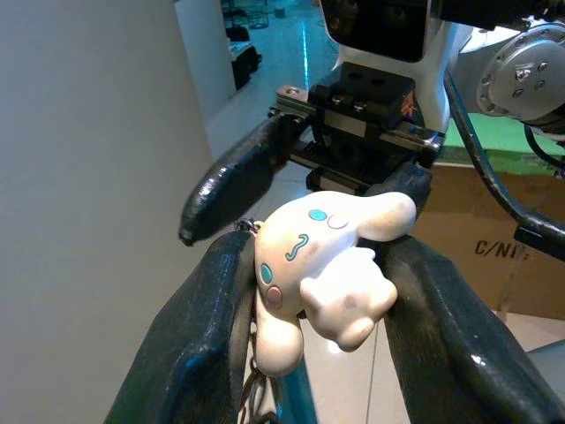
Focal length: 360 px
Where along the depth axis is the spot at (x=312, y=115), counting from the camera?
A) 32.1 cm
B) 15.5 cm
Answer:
B) 15.5 cm
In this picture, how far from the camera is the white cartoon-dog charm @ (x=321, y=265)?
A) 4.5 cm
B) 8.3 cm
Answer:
B) 8.3 cm
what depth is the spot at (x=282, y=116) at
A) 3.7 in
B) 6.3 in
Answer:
B) 6.3 in
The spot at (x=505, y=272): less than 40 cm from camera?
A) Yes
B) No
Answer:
B) No
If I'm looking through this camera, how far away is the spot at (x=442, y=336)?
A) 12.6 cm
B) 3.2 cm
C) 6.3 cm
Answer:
C) 6.3 cm
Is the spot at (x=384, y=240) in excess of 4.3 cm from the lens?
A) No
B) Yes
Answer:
B) Yes
